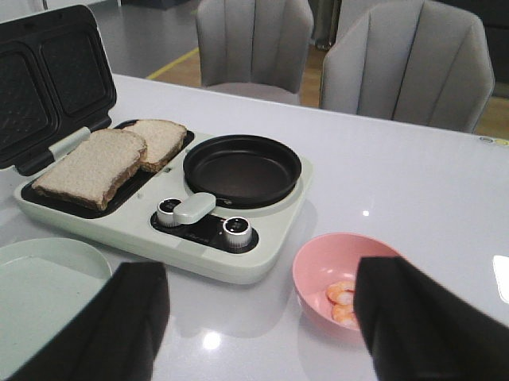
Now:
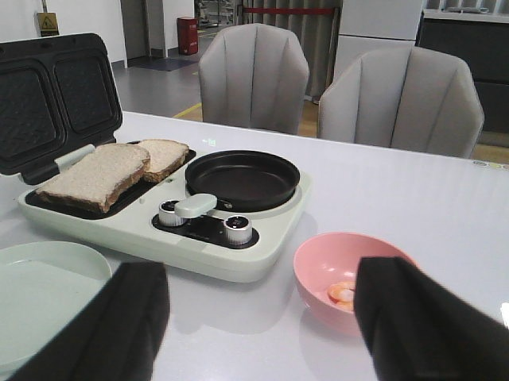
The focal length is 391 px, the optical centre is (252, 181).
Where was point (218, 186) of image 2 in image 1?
[217, 177]
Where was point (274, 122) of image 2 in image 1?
[276, 77]
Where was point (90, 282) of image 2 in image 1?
[90, 280]
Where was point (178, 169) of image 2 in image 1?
[176, 156]
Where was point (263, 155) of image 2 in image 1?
[264, 140]
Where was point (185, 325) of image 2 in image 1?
[186, 328]
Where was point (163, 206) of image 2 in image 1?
[161, 206]
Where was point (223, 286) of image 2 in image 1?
[222, 284]
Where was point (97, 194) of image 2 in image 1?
[94, 191]
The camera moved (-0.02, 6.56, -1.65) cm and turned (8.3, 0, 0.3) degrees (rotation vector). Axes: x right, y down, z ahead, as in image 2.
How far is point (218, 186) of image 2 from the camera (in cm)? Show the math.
Same point in image 1: (217, 177)
Lens distortion: small
Without the rotation = (217, 177) rotated by (-8.3, 0, -0.3) degrees = (217, 234)
Shift in y = 234 - 186 = 48 px
Pixels from centre = 234 - 181 = 53 px
Depth = (focal length * move down - pixels from centre * move ahead) / shift = (391 * 6.56 - 53 * (-1.65)) / 48 = (2564.96 - (-87.45)) / 48 = 2652.41 / 48 = 55.3 cm
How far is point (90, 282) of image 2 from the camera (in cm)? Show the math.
Same point in image 1: (90, 280)
Lens distortion: small
Without the rotation = (90, 280) rotated by (-8.3, 0, -0.3) degrees = (83, 344)
Shift in y = 344 - 282 = 62 px
Pixels from centre = 344 - 181 = 163 px
Depth = (focal length * move down - pixels from centre * move ahead) / shift = (391 * 6.56 - 163 * (-1.65)) / 62 = (2564.96 - (-268.95)) / 62 = 2833.91 / 62 = 45.7 cm
